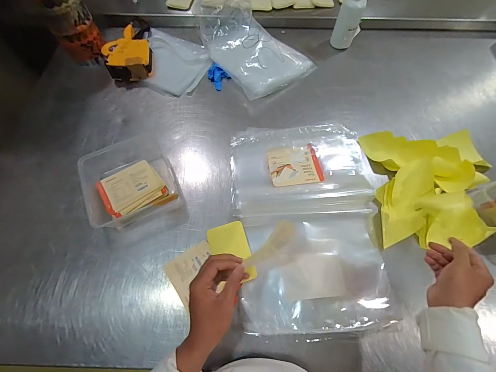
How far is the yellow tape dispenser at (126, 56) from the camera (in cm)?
77.6
